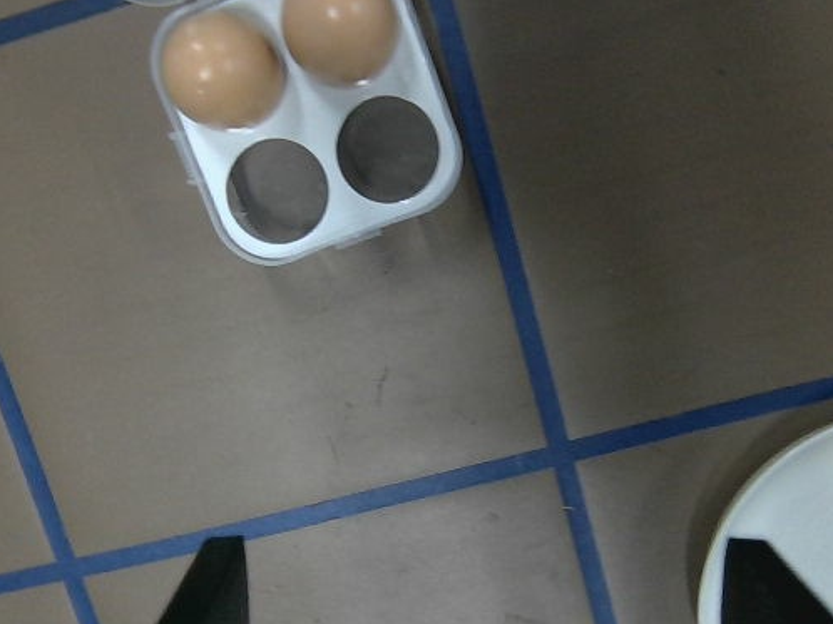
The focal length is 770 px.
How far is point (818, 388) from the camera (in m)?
0.33
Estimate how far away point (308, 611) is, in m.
0.36
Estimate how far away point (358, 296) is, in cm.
33.5
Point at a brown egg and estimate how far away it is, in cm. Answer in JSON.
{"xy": [340, 19], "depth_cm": 26.1}
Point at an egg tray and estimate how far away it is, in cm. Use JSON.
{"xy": [367, 153], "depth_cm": 31.8}
